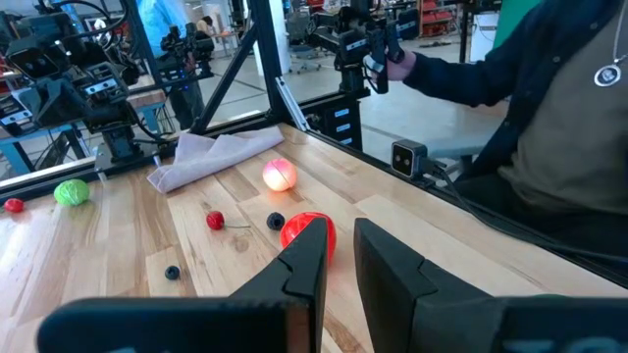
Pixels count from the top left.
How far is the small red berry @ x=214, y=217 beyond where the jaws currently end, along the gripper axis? The small red berry @ x=214, y=217 is 10.7in ahead.
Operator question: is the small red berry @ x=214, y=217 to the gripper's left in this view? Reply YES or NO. YES
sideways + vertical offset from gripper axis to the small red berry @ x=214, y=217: It's 5.6in left and 5.1in down in the gripper's frame.
